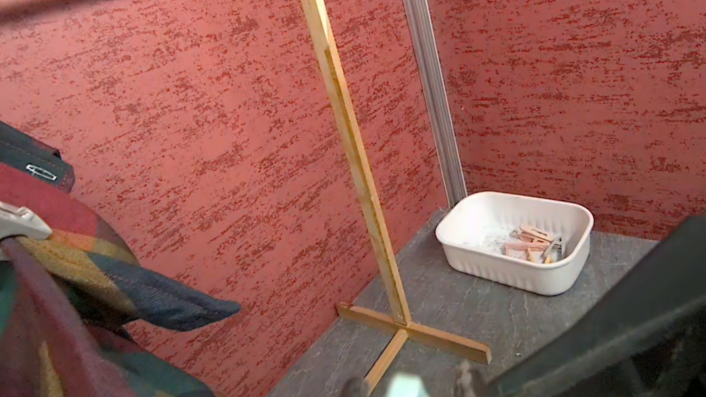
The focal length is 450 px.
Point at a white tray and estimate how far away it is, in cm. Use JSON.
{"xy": [482, 220], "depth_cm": 84.7}
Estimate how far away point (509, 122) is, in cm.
85.7
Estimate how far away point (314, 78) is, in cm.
69.1
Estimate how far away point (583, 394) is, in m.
0.124
